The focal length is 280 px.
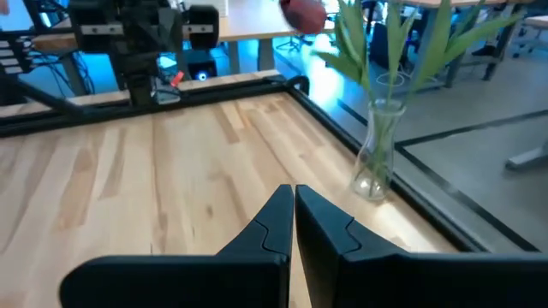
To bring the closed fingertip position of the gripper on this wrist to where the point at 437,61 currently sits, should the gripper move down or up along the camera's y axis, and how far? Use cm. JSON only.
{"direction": "up", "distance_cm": 11.7}

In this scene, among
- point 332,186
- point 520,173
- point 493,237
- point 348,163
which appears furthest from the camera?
point 520,173

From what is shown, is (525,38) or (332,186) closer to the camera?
(332,186)

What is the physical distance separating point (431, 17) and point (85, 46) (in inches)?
118.13

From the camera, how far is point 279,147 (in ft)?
1.778

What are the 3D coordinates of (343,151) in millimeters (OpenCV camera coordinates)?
(135, 0, 530)

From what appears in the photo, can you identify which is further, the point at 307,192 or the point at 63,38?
the point at 63,38

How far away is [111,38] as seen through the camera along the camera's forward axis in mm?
366

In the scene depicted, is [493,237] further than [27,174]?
Yes

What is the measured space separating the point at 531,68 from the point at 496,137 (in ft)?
6.628

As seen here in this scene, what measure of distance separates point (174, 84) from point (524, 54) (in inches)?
193.95

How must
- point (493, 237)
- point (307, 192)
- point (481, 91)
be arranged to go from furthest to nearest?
point (481, 91) → point (493, 237) → point (307, 192)

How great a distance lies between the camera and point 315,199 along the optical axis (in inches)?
3.59

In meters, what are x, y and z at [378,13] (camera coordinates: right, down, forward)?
(1.447, -1.893, 3.796)

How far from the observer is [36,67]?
4.799 feet

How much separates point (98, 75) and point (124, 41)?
1632 mm

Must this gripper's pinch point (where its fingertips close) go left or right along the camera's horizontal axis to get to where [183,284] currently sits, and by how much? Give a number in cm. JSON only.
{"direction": "left", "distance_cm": 2.2}

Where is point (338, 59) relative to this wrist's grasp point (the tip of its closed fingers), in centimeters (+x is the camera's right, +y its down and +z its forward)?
(5.9, -11.5, 18.3)

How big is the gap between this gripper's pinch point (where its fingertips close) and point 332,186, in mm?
351

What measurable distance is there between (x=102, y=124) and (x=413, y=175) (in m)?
1.732

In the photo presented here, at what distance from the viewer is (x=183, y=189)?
44.7cm

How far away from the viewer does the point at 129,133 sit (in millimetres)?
598

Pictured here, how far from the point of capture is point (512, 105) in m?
2.556

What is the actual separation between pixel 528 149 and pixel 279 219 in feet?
8.673

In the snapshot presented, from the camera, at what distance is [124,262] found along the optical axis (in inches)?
1.37

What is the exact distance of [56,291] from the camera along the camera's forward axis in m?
0.309

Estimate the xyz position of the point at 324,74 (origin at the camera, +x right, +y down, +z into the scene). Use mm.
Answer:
(627, -914, 3335)
